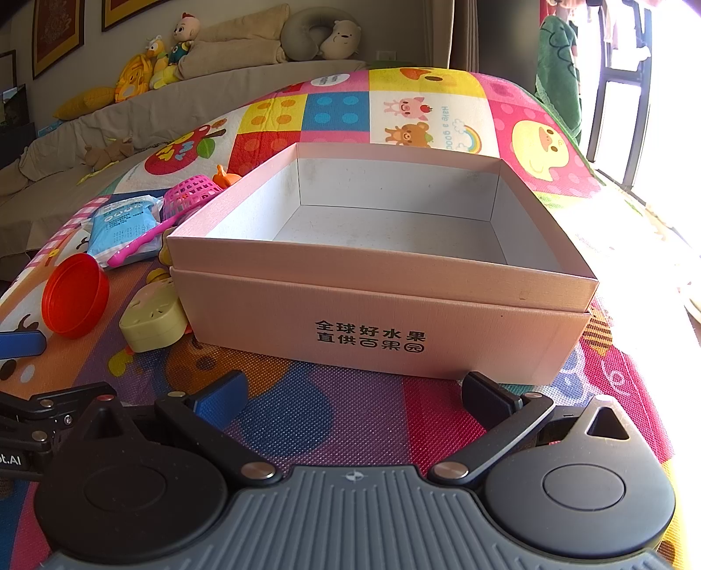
Find a pink cardboard box. Give the pixel, then the depth in cm. (386, 281), 11.8 cm
Locate the red lid with one point. (77, 296)
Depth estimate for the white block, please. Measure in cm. not in the image
